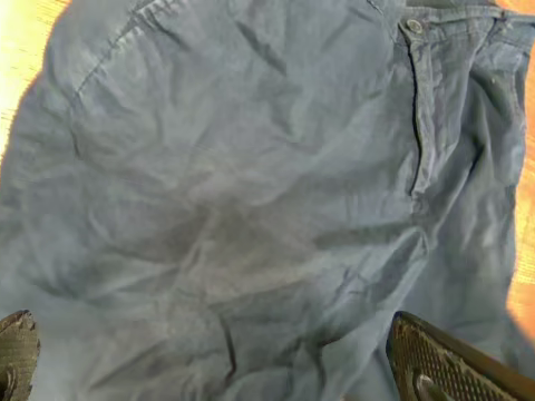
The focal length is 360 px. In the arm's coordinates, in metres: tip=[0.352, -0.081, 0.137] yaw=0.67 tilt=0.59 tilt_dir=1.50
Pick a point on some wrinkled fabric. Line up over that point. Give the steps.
Wrinkled fabric: at (253, 196)
Going straight down, the gripper lands at: (118, 248)
Gap right in the image ≈ 0.100 m
Gap up in the image ≈ 0.033 m
Image right, in the arm's axes = (cos(yaw), sin(yaw)) = (cos(0.67), sin(0.67)) = (0.784, 0.621)
Image up, in the arm's axes = (-sin(yaw), cos(yaw)) = (-0.621, 0.784)
Move = gap right * image right + gap up * image up = 0.100 * (0.784, 0.621) + 0.033 * (-0.621, 0.784) = (0.058, 0.088) m
Target = tip + move = (0.352, -0.081) + (0.058, 0.088) = (0.410, 0.007) m
Distance to move = sqrt(0.058^2 + 0.088^2) = 0.105 m
Already lined up (within 0.02 m)? 0.105 >= 0.02, so no
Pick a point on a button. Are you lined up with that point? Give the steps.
Button: at (414, 26)
Going straight down, the gripper lands at: (118, 248)
Gap right in the image ≈ 0.266 m
Gap up in the image ≈ 0.191 m
Image right, in the arm's axes = (cos(yaw), sin(yaw)) = (cos(0.67), sin(0.67)) = (0.784, 0.621)
Image up, in the arm's axes = (-sin(yaw), cos(yaw)) = (-0.621, 0.784)
Move = gap right * image right + gap up * image up = 0.266 * (0.784, 0.621) + 0.191 * (-0.621, 0.784) = (0.090, 0.315) m
Target = tip + move = (0.352, -0.081) + (0.090, 0.315) = (0.442, 0.234) m
Distance to move = sqrt(0.090^2 + 0.315^2) = 0.328 m
Lined up (within 0.02 m)? 0.328 >= 0.02, so no
